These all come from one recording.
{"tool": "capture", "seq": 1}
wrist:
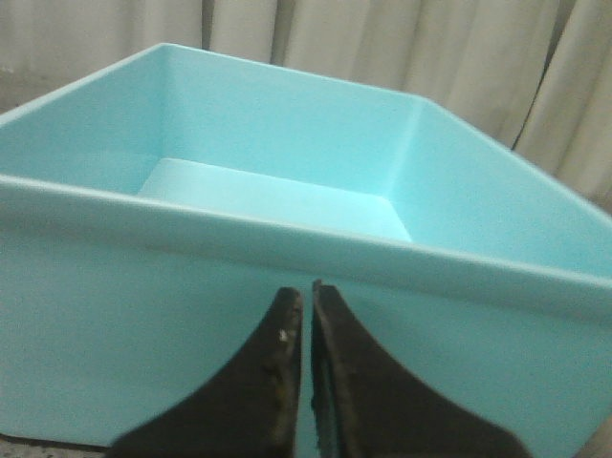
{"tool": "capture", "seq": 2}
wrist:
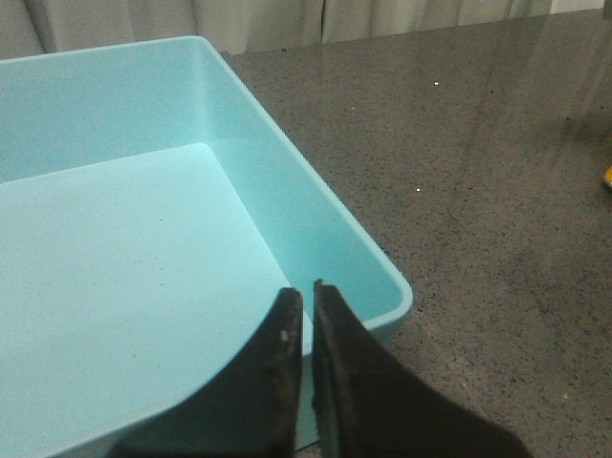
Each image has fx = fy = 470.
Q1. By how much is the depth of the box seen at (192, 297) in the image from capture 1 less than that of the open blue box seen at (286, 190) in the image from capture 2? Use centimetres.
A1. 14.9 cm

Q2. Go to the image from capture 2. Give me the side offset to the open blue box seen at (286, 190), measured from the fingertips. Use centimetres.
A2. 1.0 cm to the left

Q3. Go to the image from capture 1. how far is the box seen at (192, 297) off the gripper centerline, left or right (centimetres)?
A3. 3.3 cm to the left

